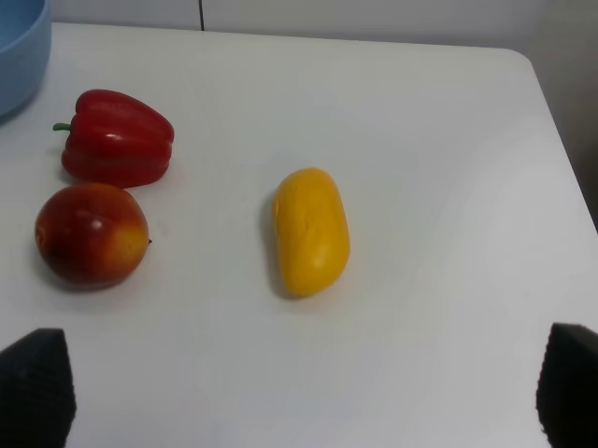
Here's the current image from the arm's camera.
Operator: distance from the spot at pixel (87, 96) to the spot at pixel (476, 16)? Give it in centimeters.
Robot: Estimated: 45.2 cm.
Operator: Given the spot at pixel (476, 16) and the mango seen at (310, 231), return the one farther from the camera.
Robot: The spot at pixel (476, 16), I'd say.
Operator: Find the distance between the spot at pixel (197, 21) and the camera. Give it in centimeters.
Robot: It's roughly 66.5 cm from the lens.
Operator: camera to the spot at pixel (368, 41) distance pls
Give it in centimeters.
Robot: Close to 68.3 cm.
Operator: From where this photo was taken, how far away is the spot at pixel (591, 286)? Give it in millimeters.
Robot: Close to 467 mm.
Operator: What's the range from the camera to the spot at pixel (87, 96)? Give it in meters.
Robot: Approximately 0.473 m.
